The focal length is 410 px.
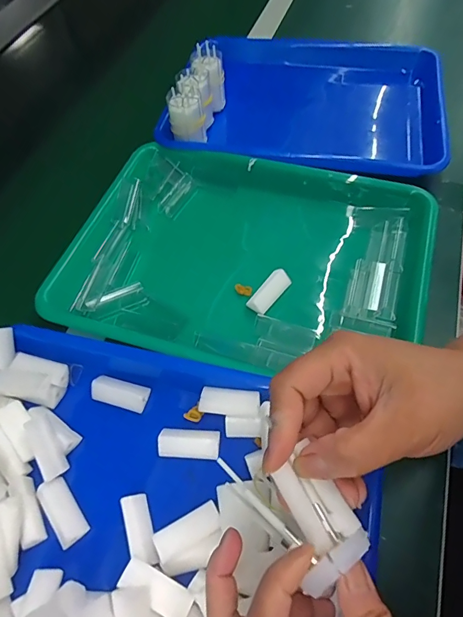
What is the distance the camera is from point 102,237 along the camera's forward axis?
424 mm

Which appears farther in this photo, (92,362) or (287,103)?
(287,103)

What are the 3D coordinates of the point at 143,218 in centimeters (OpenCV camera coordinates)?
(-9.5, -9.7, 43.8)

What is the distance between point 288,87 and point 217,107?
18.3cm

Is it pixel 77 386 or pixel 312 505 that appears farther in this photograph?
pixel 77 386

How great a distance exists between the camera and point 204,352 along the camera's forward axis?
13.31 inches

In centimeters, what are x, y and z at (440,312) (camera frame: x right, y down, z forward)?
(22.6, 0.5, 43.9)

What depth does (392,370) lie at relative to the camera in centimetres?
19.2

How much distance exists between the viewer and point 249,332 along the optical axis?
362mm

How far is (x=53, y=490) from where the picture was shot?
293mm

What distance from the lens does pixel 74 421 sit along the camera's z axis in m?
0.334

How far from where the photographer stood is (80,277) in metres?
0.395

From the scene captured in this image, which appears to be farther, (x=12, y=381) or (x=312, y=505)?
(x=12, y=381)

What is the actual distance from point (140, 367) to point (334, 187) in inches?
10.82

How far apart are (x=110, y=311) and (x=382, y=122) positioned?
514mm

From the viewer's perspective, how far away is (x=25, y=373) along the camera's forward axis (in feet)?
1.058

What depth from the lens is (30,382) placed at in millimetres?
319

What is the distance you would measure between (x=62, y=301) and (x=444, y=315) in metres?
0.390

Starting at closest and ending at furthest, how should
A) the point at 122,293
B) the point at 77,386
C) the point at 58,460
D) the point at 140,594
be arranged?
the point at 140,594, the point at 58,460, the point at 77,386, the point at 122,293

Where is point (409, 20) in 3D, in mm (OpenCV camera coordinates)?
(298, -481, 678)

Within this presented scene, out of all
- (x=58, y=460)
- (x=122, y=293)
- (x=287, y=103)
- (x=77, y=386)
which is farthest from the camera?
(x=287, y=103)

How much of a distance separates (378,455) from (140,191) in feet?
1.200

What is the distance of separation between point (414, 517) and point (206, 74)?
48.8cm
